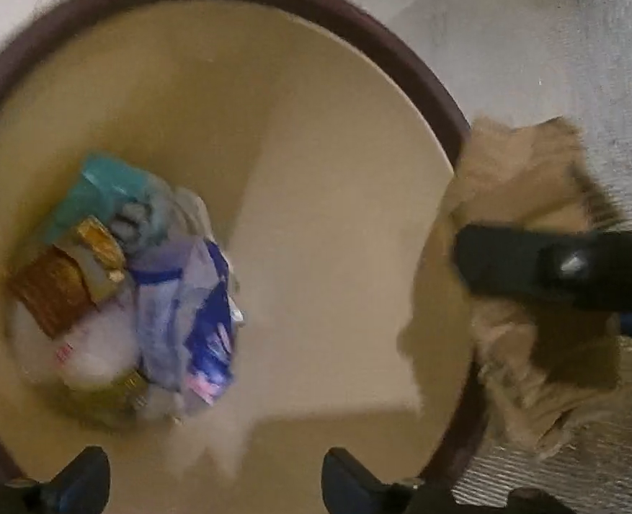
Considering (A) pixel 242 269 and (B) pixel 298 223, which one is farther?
(A) pixel 242 269

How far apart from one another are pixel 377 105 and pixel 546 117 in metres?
0.151

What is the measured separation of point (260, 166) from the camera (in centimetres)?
34.2

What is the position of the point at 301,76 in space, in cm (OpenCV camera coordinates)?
(-0.4, -8.8, 25.2)

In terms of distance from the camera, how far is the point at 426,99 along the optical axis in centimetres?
23.9

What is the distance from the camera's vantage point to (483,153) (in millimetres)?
183

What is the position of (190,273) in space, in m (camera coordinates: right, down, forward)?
(-0.080, 0.010, 0.339)

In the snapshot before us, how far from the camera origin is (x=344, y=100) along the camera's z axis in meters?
0.259

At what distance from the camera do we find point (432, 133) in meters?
0.248

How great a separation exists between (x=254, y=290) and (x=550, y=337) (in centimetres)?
26.9

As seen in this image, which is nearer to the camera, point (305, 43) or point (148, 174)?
point (305, 43)

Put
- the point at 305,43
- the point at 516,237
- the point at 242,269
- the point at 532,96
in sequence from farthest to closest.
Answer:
the point at 242,269 → the point at 532,96 → the point at 305,43 → the point at 516,237

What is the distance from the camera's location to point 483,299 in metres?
0.149

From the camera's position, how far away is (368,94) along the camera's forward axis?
0.249 metres

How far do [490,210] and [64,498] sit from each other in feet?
0.454

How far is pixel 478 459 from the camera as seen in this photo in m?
0.310

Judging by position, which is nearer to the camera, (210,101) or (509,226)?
(509,226)

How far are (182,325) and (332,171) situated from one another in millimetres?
140

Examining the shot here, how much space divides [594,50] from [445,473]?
0.280 meters

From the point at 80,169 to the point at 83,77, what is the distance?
124 mm

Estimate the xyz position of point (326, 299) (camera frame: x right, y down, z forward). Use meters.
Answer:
(0.006, 0.026, 0.337)

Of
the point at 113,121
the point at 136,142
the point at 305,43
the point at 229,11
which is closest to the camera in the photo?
the point at 229,11

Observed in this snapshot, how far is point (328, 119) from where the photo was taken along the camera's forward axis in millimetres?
275
